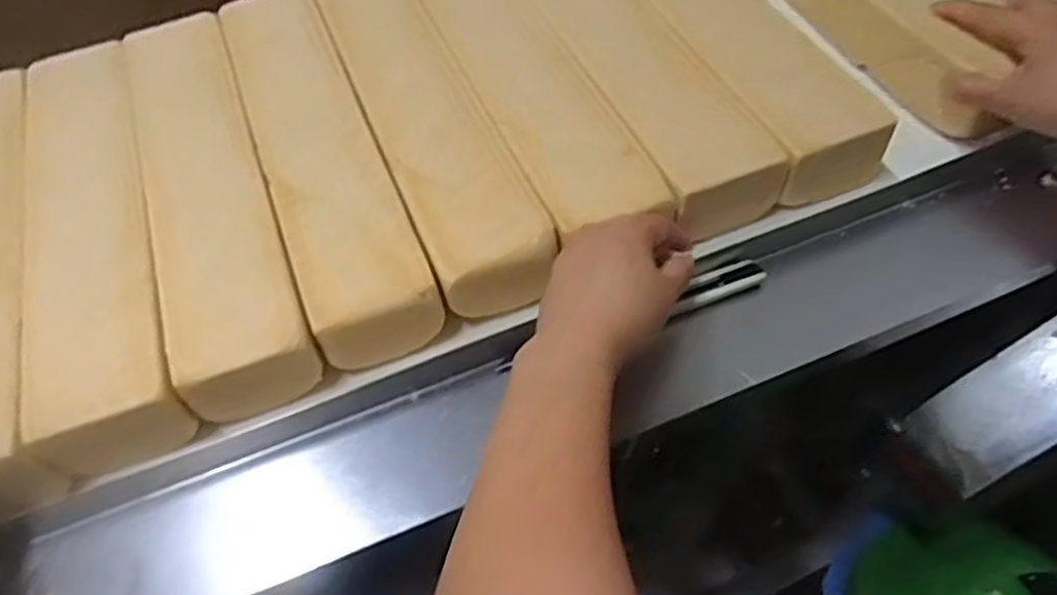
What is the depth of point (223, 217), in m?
0.500
